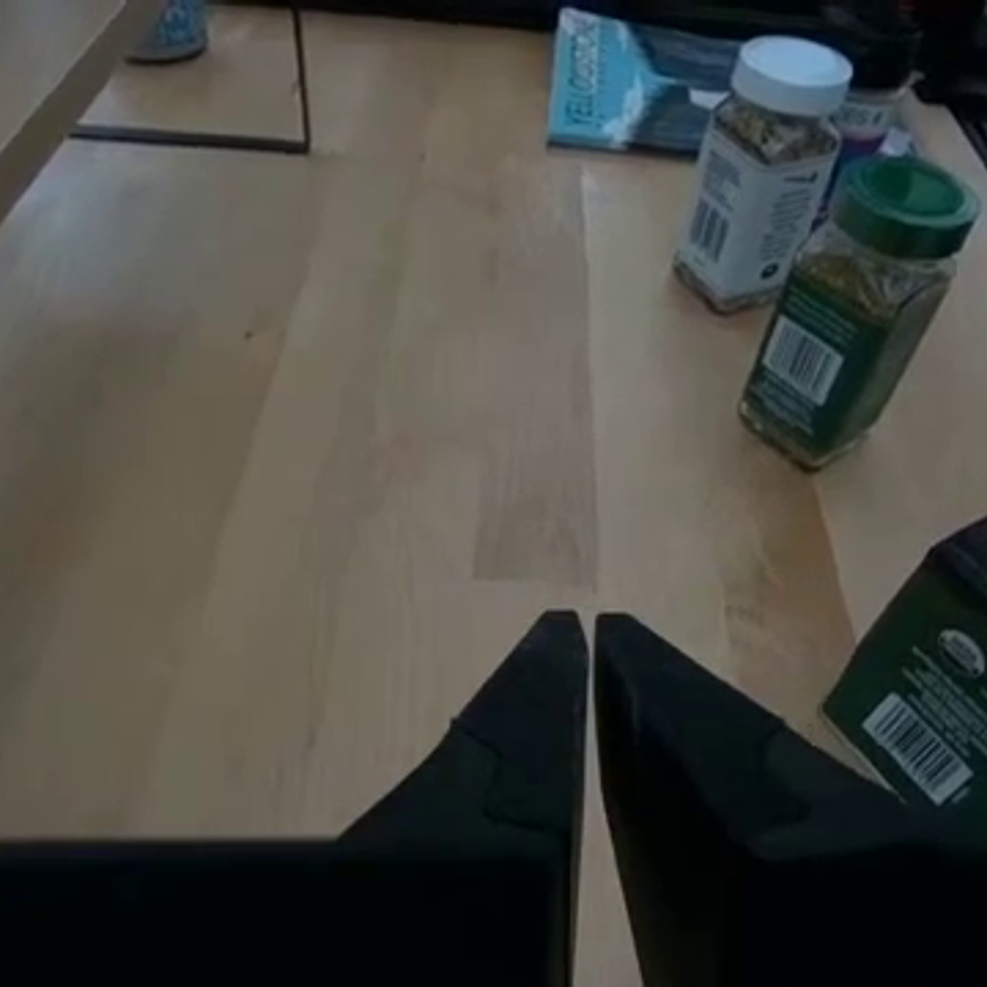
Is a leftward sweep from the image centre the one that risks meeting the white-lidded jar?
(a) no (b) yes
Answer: (a)
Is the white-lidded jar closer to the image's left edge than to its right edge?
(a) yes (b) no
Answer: (b)
